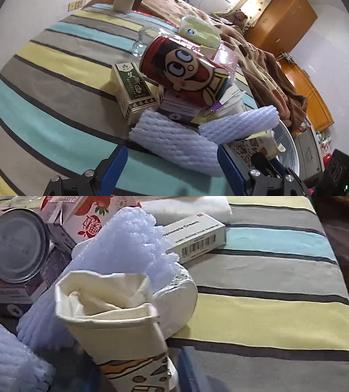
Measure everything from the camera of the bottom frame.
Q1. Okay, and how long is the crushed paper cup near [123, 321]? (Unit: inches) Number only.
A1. 2.4

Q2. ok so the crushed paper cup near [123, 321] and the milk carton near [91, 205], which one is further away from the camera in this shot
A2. milk carton

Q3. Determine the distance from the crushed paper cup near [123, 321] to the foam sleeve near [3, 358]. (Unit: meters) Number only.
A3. 0.091

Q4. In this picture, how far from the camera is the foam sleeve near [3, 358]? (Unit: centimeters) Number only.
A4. 14.3

